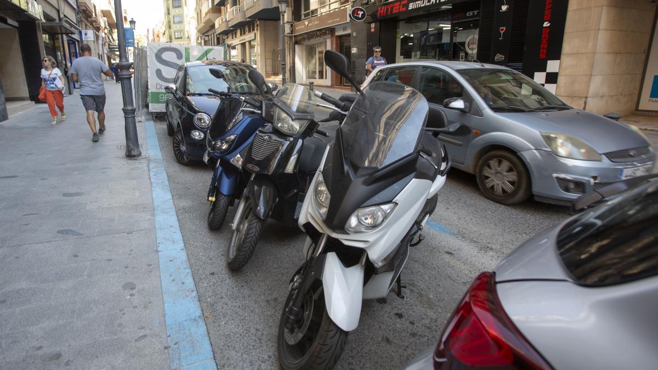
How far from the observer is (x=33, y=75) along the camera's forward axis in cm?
1678

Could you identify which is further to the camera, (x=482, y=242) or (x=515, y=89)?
(x=515, y=89)

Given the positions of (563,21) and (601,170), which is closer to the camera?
(601,170)

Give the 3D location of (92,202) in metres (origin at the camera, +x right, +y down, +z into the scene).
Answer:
(-2.84, 0.21, 4.82)

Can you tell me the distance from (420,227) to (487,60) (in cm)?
1151

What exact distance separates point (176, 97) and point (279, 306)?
562cm

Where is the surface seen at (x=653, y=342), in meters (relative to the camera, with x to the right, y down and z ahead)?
(0.63, 0.30, 0.78)

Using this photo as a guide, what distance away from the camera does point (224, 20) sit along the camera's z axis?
45.1 meters

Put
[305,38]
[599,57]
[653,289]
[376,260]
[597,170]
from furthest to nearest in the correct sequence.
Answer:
[305,38], [599,57], [597,170], [376,260], [653,289]

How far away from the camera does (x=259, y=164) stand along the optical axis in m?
3.21

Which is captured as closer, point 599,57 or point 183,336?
point 183,336

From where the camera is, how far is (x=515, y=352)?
92 cm

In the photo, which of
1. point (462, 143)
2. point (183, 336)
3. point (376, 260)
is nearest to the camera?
point (376, 260)

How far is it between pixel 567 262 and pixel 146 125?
11.4 meters

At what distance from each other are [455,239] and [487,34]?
1070 cm

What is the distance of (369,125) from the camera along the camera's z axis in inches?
96.1

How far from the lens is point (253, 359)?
239 cm

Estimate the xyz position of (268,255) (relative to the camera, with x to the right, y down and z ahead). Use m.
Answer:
(-0.55, 0.64, 3.69)

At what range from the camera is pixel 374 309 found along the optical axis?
288 centimetres

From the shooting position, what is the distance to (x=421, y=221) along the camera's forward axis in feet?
9.59

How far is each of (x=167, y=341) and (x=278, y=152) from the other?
1.54m

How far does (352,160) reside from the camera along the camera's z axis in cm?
226

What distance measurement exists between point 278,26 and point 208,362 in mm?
34416
